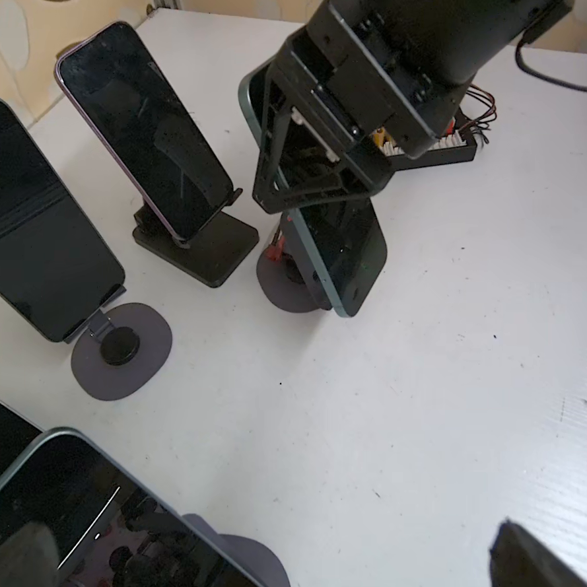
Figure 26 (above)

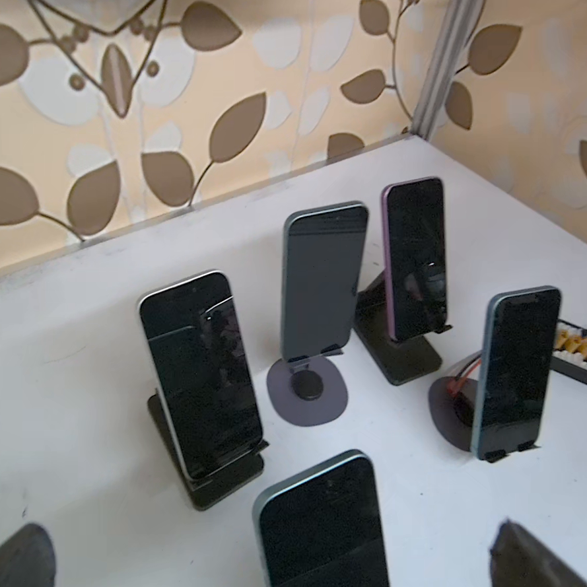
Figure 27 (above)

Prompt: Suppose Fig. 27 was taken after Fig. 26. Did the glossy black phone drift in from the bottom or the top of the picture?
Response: the top

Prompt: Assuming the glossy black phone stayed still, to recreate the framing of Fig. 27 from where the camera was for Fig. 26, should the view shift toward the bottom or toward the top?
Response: toward the top

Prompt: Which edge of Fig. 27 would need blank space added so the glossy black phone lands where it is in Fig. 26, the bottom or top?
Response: bottom

